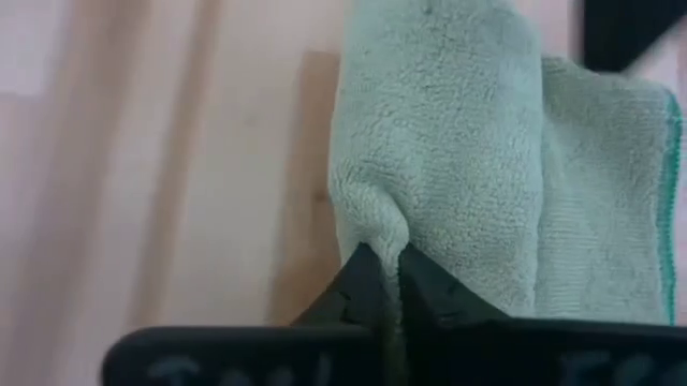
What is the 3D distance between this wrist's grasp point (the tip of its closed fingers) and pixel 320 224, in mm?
27

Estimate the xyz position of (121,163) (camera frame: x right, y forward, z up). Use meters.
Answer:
(-0.077, 0.120, 0.011)

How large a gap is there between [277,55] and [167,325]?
10.6 centimetres

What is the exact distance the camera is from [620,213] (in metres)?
0.145

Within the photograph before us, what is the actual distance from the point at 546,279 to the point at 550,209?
0.089 ft

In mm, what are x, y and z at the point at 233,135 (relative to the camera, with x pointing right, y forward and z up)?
(-41, 128, 22)

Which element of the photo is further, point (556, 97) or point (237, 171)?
point (556, 97)

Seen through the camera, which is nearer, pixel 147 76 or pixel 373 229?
pixel 373 229

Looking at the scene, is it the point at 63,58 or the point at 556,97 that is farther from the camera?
the point at 556,97

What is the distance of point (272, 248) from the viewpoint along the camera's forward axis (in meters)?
0.123

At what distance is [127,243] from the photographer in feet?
0.379

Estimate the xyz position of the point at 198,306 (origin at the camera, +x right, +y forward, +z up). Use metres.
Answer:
(-0.049, 0.115, -0.037)

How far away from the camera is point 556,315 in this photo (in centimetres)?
13.2

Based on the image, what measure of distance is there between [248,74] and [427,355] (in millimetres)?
115

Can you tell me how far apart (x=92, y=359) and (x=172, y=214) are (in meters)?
0.050

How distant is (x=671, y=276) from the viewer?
0.475 feet

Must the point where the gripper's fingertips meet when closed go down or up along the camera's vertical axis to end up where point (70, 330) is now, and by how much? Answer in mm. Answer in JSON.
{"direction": "down", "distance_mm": 24}

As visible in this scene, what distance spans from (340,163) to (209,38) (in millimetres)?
75

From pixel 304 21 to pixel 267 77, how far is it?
29 millimetres

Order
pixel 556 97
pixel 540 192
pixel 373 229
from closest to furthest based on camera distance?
pixel 373 229 → pixel 540 192 → pixel 556 97

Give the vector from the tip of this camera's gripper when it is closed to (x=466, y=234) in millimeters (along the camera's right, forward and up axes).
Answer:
(29, 4, 6)

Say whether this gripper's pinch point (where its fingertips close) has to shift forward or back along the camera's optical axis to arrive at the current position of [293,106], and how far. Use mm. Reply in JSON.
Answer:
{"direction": "forward", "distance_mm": 24}

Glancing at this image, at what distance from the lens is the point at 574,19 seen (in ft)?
0.535

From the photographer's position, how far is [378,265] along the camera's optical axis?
0.087 metres

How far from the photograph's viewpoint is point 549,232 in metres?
0.136

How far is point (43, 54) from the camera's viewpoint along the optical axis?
0.401 ft

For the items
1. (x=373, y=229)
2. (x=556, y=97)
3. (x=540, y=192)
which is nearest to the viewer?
(x=373, y=229)
